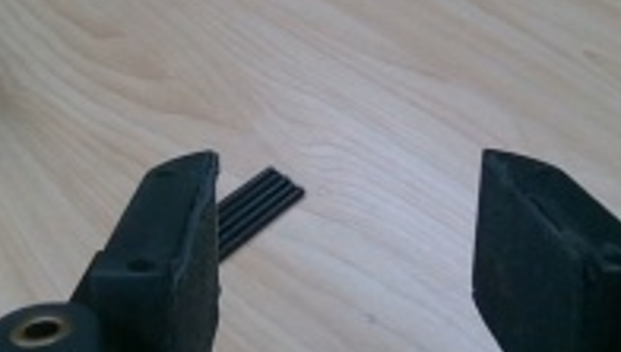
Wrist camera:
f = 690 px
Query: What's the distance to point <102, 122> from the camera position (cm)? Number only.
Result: 35.9
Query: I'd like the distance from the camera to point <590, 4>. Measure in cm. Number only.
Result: 37.5
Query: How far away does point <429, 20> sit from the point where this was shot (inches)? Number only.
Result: 15.0
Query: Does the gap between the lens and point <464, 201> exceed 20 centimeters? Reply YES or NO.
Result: YES.
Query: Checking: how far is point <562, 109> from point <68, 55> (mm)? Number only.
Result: 272
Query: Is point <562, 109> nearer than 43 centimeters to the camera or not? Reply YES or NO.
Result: YES.
